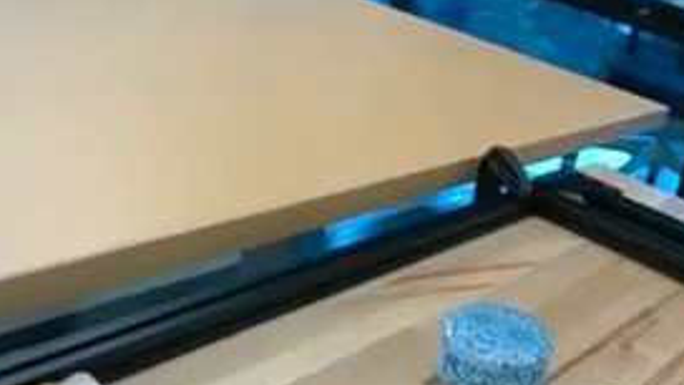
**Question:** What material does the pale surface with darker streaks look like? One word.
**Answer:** Wood

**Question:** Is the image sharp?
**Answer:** No, the image is rather blurry and lacks fine detail.

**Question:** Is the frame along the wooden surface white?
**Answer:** No, the frame is black.

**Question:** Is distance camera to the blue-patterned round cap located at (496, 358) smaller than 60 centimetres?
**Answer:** Yes

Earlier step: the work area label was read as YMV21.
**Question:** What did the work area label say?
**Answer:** YMV21

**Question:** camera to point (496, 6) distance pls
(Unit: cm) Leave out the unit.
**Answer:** 286.3

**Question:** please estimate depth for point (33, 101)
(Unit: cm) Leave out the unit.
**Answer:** 69.4

